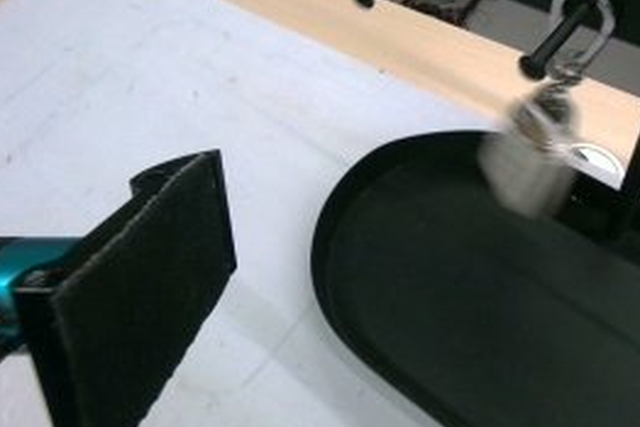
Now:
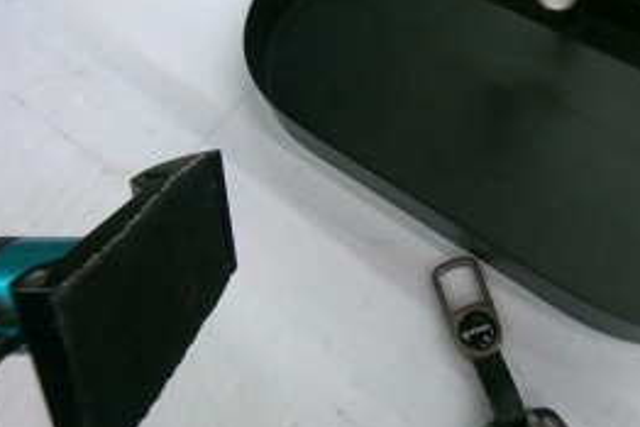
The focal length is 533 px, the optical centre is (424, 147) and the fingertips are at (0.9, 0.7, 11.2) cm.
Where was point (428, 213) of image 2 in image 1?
out of view
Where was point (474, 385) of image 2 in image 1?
out of view
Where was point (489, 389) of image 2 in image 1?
out of view
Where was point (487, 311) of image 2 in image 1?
out of view
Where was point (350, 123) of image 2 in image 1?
[408, 341]
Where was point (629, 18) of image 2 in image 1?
out of view
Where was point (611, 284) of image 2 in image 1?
out of view
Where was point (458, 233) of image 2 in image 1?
out of view
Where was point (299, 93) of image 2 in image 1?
[358, 306]
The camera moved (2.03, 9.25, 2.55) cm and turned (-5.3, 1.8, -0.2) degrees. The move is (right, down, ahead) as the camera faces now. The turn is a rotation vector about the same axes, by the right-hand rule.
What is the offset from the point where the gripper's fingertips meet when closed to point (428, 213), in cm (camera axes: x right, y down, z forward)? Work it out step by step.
Match in image 1: out of view, so can't triangulate
Depth ≈ 22.8 cm
Right of the camera = (x - centre x) · depth / focal length = (428 - 424) · 22.8 / 533 = 0.2 cm
Down from the camera = (y - centre y) · depth / focal length = (213 - 147) · 22.8 / 533 = 2.8 cm
From the fingertips = (right, down, depth) - fingertips = (0.2, 2.8, 22.8) - (0.9, 0.7, 11.2) = (-0.7, 2.1, 11.6) cm
Is that point where the fingertips would close? no
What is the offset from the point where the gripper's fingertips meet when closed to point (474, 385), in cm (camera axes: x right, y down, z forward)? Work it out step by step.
Match in image 1: out of view, so can't triangulate
Depth ≈ 21.2 cm
Right of the camera = (x - centre x) · depth / focal length = (474 - 424) · 21.2 / 533 = 2.0 cm
Down from the camera = (y - centre y) · depth / focal length = (385 - 147) · 21.2 / 533 = 9.5 cm
From the fingertips = (right, down, depth) - fingertips = (2.0, 9.5, 21.2) - (0.9, 0.7, 11.2) = (1.1, 8.8, 10.0) cm
Is that point where the fingertips would close? no
